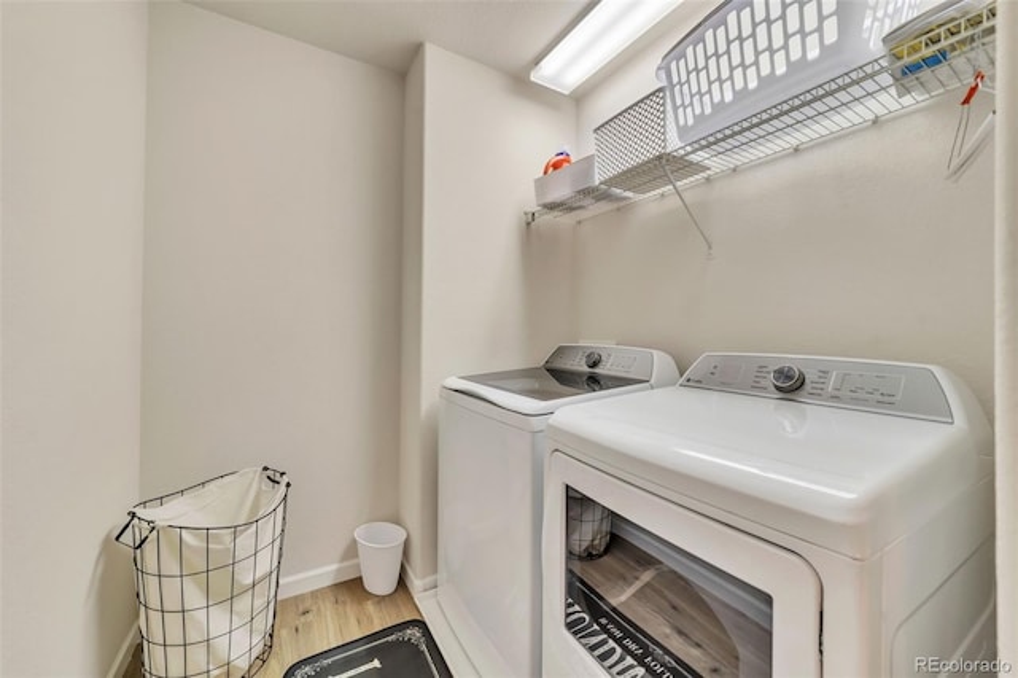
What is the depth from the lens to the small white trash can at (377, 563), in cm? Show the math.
Edge pixels: (380, 521), (380, 596)
True span parallel to the image plane: about 33.7 cm
Apparent span = 596 - 521 = 75 px
Focal length: about 400 px
Depth = focal length * true span / apparent span = 400 * 33.7 / 75 = 179.7 cm
